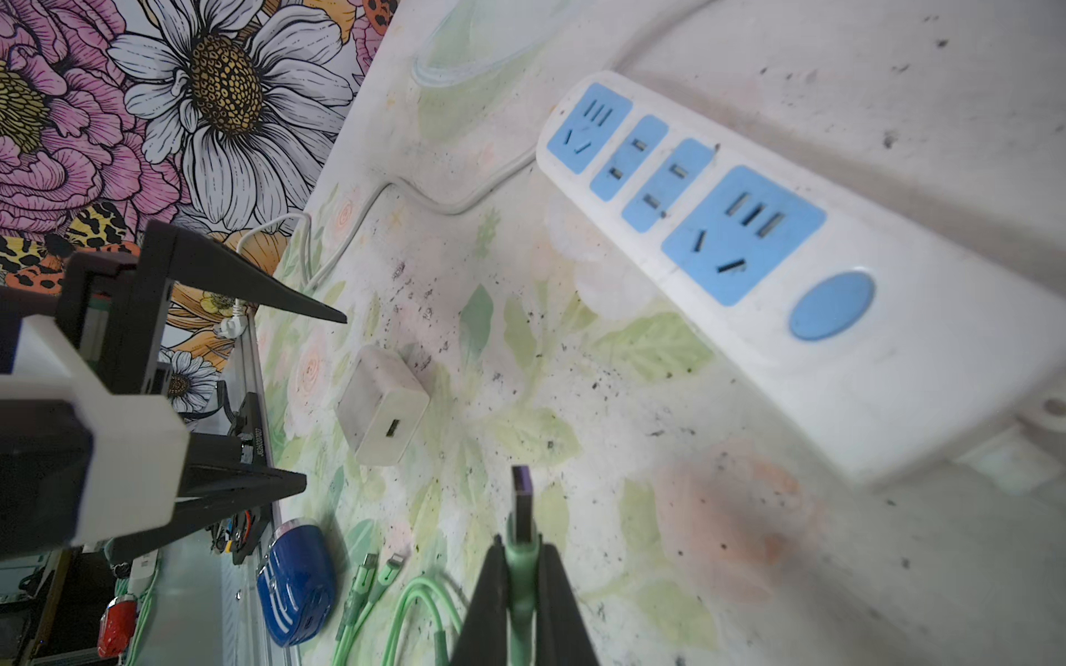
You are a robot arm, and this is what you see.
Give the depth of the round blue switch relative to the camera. 3.9 inches
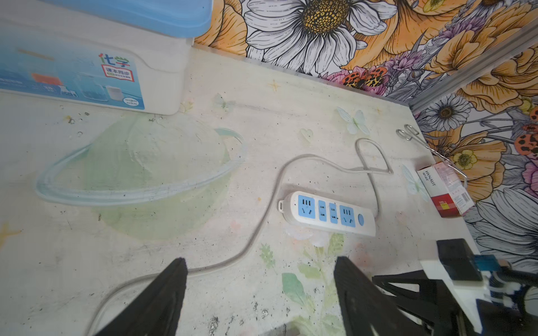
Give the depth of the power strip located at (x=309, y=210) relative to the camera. 12.8 inches
